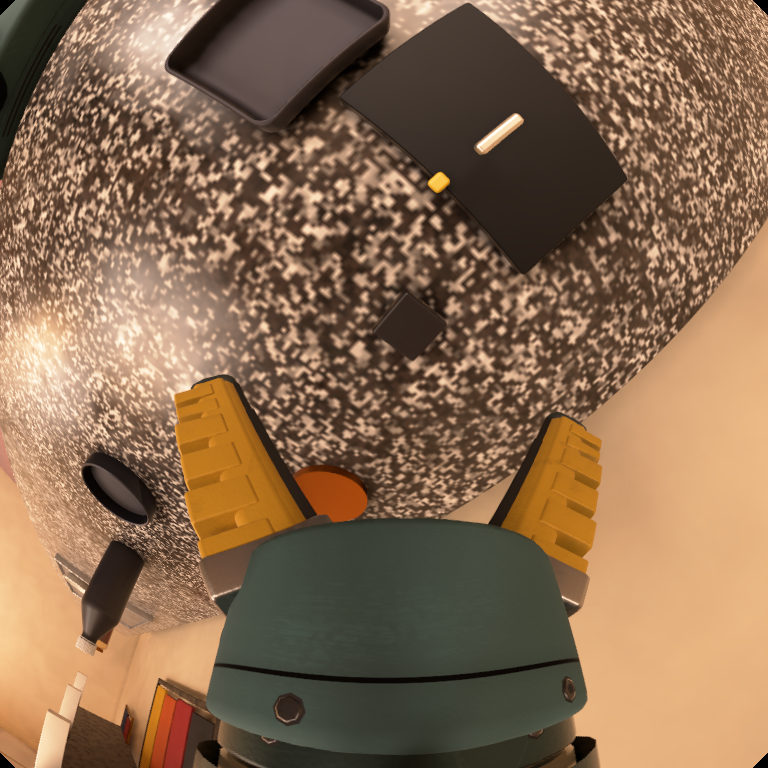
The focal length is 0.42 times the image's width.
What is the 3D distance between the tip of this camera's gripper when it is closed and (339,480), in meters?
0.150

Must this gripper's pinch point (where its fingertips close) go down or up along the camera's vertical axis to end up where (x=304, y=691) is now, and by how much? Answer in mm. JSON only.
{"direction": "down", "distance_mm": 17}

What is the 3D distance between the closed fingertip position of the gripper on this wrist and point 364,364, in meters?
0.093

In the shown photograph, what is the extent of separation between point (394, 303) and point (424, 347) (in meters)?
0.032

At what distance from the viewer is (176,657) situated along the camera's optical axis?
114.0 cm

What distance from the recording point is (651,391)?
39.3 centimetres

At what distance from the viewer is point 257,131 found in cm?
13.0

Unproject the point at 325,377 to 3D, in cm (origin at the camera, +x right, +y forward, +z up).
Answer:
(-3.9, 20.9, 0.4)

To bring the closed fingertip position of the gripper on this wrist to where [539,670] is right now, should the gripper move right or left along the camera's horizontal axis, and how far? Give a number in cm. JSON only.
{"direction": "right", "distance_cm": 1.6}

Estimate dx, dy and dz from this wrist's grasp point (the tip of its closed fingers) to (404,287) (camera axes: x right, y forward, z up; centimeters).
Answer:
(0.8, 6.2, 7.2)

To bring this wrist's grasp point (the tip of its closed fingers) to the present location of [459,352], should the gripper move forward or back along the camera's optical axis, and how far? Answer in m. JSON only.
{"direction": "forward", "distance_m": 0.082}

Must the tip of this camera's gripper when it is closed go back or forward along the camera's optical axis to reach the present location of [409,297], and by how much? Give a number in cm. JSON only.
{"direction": "forward", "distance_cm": 5.5}

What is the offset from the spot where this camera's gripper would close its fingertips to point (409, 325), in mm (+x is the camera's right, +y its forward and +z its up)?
(11, 63, 50)

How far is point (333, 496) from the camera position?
10.21 inches

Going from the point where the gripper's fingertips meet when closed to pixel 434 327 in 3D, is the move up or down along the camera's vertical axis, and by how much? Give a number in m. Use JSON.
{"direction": "up", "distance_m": 0.049}

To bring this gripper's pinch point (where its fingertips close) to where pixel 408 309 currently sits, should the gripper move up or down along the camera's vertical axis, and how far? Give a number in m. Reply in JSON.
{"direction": "up", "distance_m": 0.058}

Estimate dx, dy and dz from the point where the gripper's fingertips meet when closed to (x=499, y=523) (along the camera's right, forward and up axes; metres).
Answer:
(0.023, -0.050, -0.016)

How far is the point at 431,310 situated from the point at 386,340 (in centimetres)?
3.1

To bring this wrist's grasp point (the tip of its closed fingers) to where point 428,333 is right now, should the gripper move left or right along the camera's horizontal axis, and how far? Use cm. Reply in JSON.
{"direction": "right", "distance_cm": 2.2}
